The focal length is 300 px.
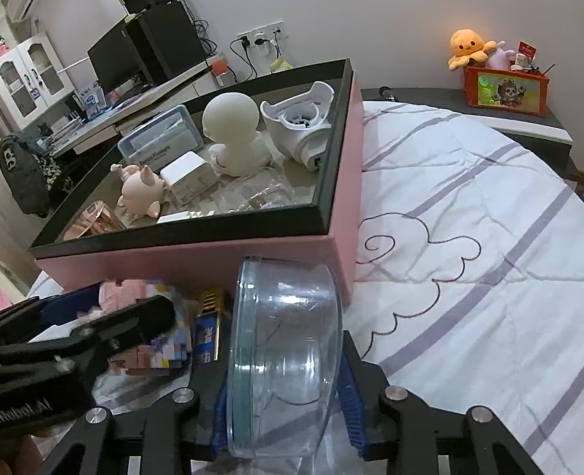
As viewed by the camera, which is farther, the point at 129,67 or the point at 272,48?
the point at 129,67

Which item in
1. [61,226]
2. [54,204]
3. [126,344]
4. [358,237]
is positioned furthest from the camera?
[54,204]

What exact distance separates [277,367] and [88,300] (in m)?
0.13

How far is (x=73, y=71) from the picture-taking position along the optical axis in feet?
5.25

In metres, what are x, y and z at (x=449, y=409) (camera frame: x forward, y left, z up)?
(0.086, -0.060, -0.062)

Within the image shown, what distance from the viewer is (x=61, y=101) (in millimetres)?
1697

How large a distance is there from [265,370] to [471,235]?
12.3 cm

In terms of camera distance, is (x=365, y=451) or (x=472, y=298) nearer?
(x=365, y=451)

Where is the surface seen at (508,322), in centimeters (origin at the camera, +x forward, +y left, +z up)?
(9.9, -9.4, -3.4)

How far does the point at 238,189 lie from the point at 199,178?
3.9cm

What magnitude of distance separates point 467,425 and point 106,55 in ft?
6.48

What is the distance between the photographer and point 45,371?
0.07m

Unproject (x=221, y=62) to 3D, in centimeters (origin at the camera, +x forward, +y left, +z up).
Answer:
(120.4, 32.7, 83.4)

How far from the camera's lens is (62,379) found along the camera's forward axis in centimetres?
6.8

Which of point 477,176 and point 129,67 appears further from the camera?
point 129,67

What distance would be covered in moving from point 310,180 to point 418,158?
8.0 centimetres

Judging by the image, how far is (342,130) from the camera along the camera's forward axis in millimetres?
154

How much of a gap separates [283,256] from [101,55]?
1929mm

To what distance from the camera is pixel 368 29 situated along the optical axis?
974 millimetres

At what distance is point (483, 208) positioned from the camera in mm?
146

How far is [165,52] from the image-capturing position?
103.2cm

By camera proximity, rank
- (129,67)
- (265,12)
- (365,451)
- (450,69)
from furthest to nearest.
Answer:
(129,67) > (265,12) > (450,69) > (365,451)

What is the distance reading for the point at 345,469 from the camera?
0.268ft
